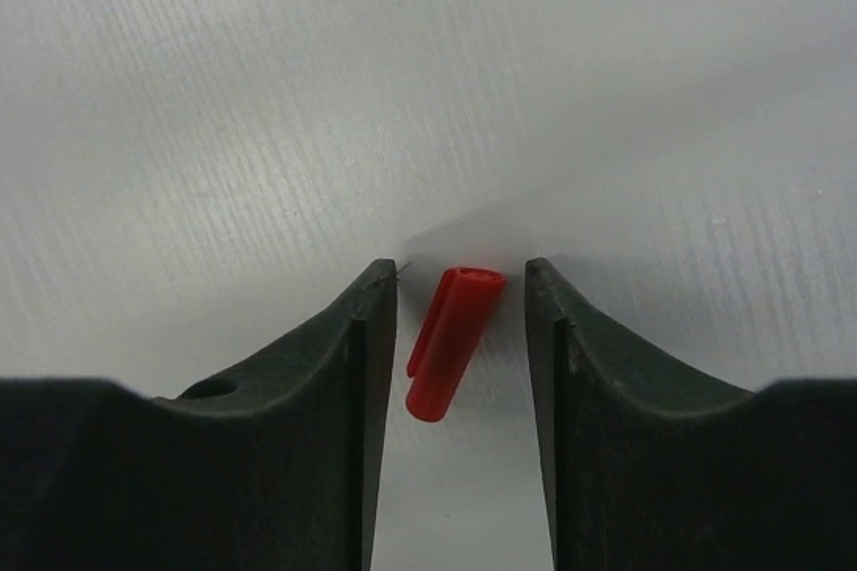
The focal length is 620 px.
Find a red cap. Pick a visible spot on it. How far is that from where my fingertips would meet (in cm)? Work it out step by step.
Where the fingertips would meet: pixel (459, 273), depth ≈ 15.0 cm
Red cap: pixel (455, 340), depth ≈ 14.8 cm
Forward = object depth - fingertip depth = 14.8 - 15.0 = -0.2 cm
Right of the fingertips ≈ -0.1 cm
Down from the fingertips ≈ 1.6 cm
Straight-line distance = √(forward² + right² + down²) = √((-0.2)² + (-0.1)² + 1.6²) = 1.6 cm
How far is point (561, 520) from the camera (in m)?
0.10
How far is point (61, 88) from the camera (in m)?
0.15
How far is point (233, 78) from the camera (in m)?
0.15
